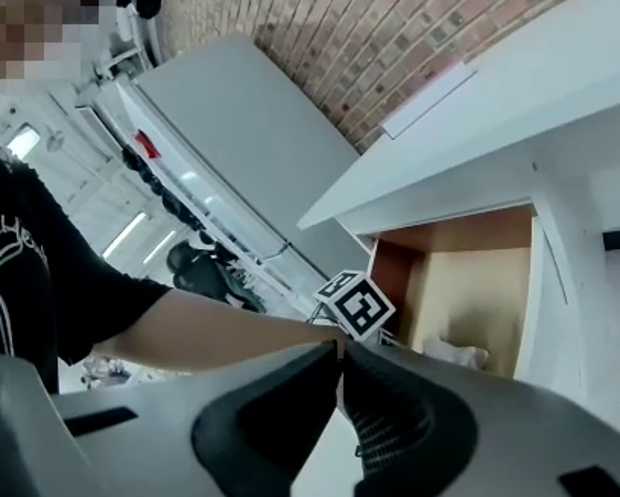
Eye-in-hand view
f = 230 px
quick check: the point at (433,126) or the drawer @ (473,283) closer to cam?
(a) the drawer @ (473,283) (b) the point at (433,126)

b

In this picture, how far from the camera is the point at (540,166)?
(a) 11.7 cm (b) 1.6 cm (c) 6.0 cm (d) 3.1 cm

a

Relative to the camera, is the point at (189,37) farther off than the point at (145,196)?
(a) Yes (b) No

b

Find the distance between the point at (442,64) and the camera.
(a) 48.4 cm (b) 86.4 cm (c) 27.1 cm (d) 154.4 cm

a

